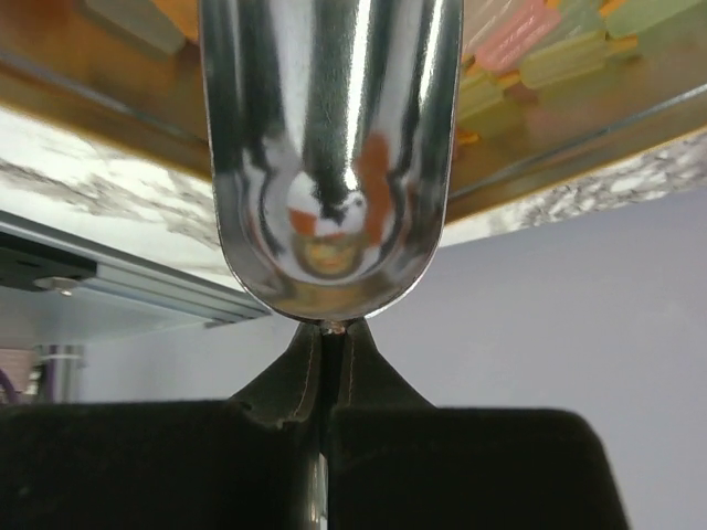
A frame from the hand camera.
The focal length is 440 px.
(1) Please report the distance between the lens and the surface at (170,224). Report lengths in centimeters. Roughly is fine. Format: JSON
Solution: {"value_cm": 27}
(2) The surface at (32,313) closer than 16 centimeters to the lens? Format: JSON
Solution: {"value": false}
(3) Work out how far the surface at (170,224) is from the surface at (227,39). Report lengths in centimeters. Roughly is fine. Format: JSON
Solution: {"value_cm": 21}
